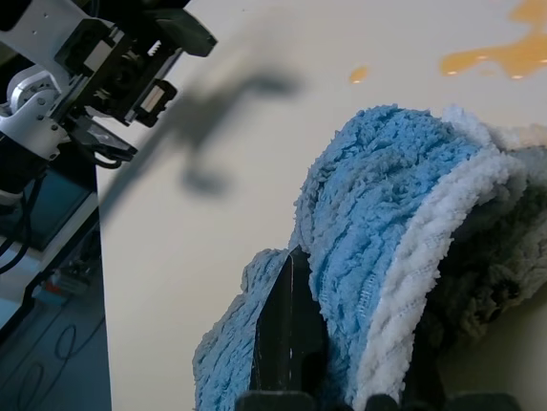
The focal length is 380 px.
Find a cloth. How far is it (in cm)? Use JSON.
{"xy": [451, 214], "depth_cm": 8.0}
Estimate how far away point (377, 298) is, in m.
0.079
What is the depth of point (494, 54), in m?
0.146
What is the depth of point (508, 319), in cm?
10.1
